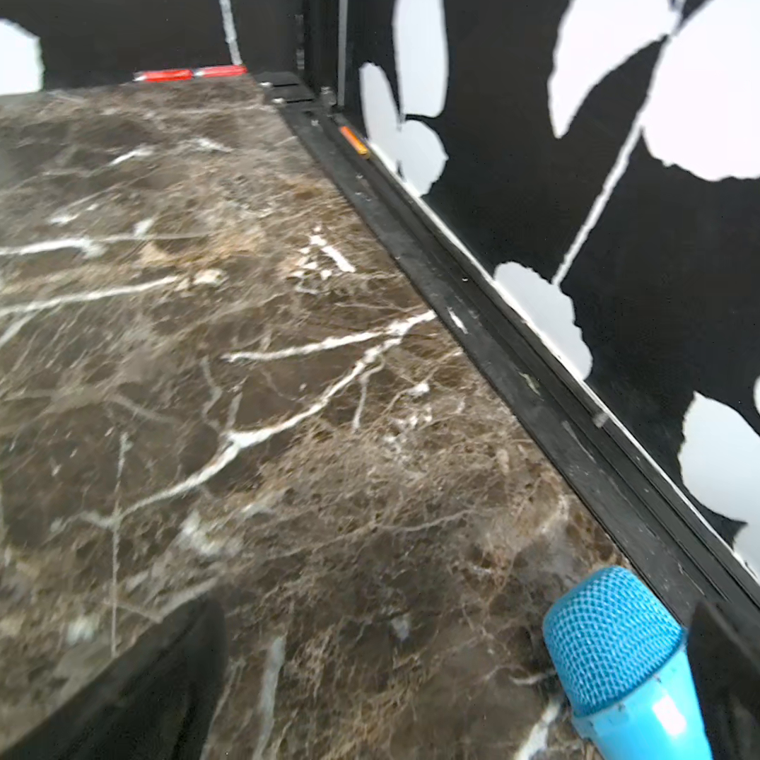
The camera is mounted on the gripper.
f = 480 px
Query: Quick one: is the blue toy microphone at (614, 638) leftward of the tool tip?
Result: no
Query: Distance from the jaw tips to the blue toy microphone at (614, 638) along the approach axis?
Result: 0.037 meters ahead.
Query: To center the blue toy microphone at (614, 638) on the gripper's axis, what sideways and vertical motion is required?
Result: It's 0.053 meters right and 0.060 meters down.
